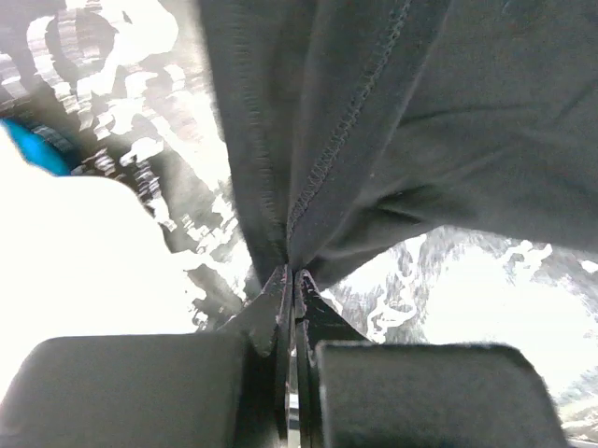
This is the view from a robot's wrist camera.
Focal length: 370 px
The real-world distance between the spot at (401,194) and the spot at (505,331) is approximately 14 cm.
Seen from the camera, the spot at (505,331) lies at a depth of 24 cm.
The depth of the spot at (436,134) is 16 cm.
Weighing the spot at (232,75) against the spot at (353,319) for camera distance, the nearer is the spot at (232,75).
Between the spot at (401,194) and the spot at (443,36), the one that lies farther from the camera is the spot at (401,194).
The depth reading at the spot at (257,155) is 17 cm.
